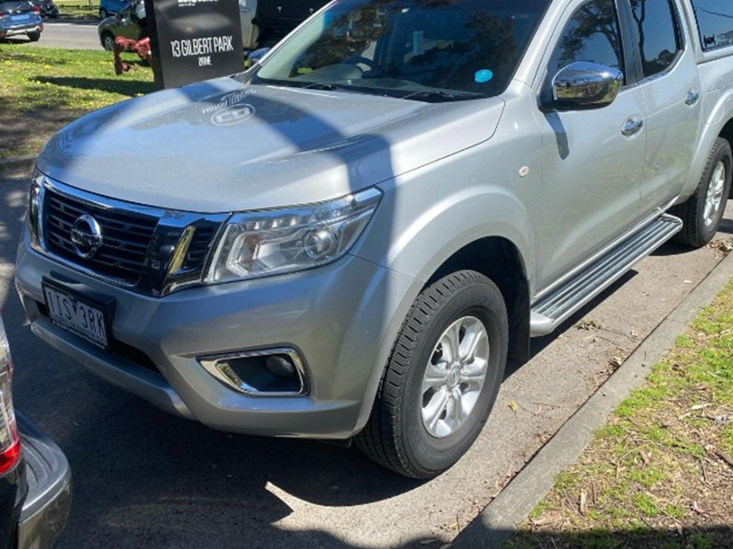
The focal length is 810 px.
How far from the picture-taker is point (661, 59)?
4.73m

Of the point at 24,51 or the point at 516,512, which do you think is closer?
the point at 516,512

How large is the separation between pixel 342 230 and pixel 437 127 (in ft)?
2.19

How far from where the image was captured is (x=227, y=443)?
3.58 meters

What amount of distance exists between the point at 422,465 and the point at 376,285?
866 mm

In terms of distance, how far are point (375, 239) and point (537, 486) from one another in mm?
1222

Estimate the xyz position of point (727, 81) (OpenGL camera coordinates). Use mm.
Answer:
(2523, 1347, -5556)

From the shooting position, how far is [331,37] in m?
4.34

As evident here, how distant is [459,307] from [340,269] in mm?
633

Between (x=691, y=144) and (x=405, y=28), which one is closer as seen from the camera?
(x=405, y=28)

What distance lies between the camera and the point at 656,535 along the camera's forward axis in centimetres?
285

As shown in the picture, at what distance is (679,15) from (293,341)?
12.5 feet

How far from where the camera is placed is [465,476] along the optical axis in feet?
11.1

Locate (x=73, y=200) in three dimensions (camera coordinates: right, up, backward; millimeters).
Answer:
(-1070, 269, -2970)

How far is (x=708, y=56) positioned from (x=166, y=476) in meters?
4.32

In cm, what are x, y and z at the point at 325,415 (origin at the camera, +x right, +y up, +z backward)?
(-14, -47, -271)

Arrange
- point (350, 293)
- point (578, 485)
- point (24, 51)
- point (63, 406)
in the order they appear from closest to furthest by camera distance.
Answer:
point (350, 293) < point (578, 485) < point (63, 406) < point (24, 51)

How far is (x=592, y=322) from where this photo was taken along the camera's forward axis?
4.79m

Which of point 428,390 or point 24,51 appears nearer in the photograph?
point 428,390

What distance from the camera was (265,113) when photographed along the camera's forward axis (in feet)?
11.3

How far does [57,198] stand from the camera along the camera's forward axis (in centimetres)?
307

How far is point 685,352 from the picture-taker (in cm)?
418

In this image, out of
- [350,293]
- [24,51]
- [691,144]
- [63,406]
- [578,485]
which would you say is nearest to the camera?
[350,293]
